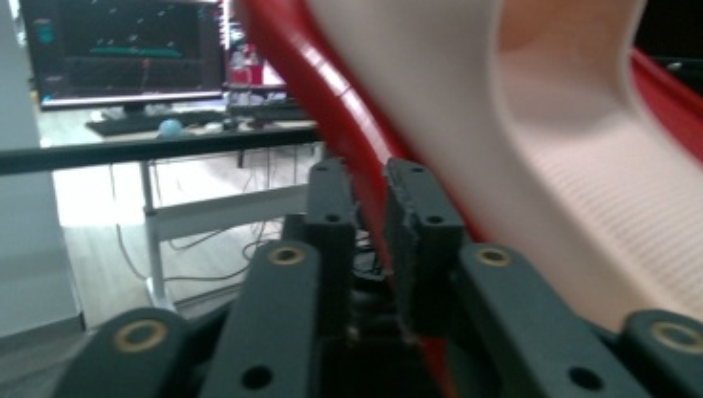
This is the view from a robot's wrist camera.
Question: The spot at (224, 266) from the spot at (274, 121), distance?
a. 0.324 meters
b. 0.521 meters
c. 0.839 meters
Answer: c

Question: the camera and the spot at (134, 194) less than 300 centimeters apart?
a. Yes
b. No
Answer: a

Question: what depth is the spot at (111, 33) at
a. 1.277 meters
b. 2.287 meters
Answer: a

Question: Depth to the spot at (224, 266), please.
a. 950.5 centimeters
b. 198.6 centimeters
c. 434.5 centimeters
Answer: b

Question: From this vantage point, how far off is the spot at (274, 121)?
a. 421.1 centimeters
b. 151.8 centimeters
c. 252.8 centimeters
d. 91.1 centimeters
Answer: b

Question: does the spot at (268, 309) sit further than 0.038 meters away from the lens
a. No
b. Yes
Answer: b

